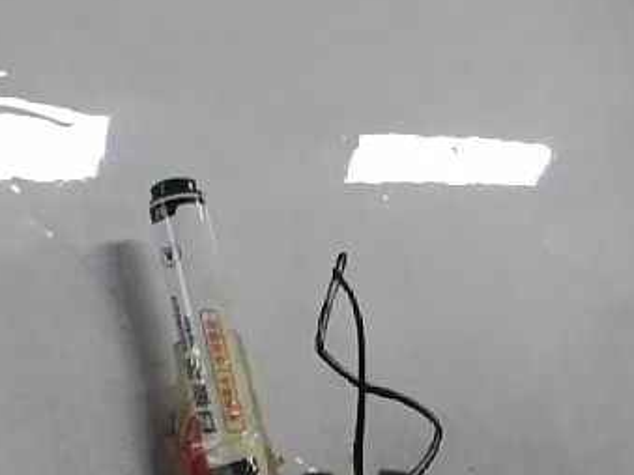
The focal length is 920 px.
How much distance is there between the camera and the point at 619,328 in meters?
0.448

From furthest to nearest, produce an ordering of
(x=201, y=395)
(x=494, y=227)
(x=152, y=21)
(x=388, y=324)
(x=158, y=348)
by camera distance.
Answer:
(x=494, y=227) > (x=388, y=324) > (x=152, y=21) > (x=158, y=348) > (x=201, y=395)

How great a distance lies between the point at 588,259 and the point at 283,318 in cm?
21.1

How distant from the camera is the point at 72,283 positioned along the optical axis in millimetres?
256

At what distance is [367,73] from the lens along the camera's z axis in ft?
1.252

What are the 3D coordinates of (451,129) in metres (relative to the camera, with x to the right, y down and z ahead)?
(0.060, -0.048, 0.411)

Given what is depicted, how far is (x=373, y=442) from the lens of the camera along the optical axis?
0.307 metres

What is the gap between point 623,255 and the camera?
480 millimetres

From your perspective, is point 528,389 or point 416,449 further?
point 528,389

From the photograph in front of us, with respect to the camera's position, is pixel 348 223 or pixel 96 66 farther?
pixel 348 223

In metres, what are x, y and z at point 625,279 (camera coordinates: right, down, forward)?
(0.160, 0.022, 0.471)

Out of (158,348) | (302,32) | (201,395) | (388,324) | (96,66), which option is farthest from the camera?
(302,32)

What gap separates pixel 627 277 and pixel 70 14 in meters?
0.314

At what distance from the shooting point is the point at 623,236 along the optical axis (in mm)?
488

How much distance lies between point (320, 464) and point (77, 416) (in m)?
0.082

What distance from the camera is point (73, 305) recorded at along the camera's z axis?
0.254 metres

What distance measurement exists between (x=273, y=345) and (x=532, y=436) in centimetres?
13.2

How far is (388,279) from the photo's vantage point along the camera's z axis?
34.2 cm

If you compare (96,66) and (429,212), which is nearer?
(96,66)

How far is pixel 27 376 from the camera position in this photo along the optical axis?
238 millimetres

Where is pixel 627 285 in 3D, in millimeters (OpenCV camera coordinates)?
(161, 25, 471)

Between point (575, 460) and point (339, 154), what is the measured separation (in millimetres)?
163

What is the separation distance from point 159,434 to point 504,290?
0.612 ft
